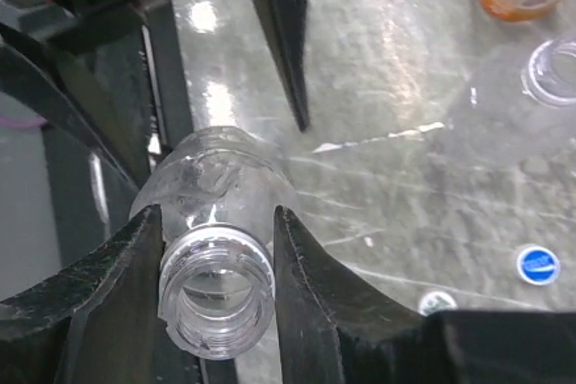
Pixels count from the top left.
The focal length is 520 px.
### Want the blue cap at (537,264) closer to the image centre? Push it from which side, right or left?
Right

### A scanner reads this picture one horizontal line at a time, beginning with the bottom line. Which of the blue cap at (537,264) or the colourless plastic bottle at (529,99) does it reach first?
The blue cap

